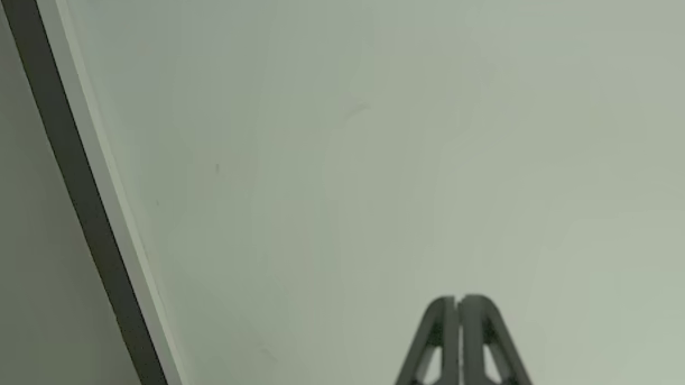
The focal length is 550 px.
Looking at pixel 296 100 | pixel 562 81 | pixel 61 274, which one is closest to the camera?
pixel 562 81

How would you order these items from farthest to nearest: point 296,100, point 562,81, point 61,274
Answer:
point 61,274 > point 296,100 > point 562,81

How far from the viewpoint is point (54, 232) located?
2.428 ft

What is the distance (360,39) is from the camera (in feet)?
2.016

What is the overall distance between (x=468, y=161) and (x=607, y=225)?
0.630 feet

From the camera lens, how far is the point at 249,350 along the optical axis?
2.728ft

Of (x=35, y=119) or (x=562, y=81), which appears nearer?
(x=562, y=81)

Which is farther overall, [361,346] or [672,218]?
[361,346]

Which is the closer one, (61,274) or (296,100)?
(296,100)

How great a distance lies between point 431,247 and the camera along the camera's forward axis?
0.698 metres

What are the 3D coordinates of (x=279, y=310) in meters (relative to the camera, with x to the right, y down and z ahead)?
(-0.087, 0.167, 0.789)

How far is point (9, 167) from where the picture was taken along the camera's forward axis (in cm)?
68.1

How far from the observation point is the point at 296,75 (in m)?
0.646

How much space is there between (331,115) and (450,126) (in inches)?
5.36

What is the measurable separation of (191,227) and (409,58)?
0.360 meters

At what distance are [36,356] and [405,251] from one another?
0.456 metres

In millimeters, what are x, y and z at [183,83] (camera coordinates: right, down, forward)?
(-174, -119, 679)

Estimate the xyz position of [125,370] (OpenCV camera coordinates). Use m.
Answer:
(-0.320, 0.266, 0.851)

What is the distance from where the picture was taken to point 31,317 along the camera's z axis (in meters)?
0.693

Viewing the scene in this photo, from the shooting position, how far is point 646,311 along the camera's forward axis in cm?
66.7

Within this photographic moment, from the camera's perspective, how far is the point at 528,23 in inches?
22.39

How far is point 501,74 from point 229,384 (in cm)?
61.6

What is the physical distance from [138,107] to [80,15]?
107 mm
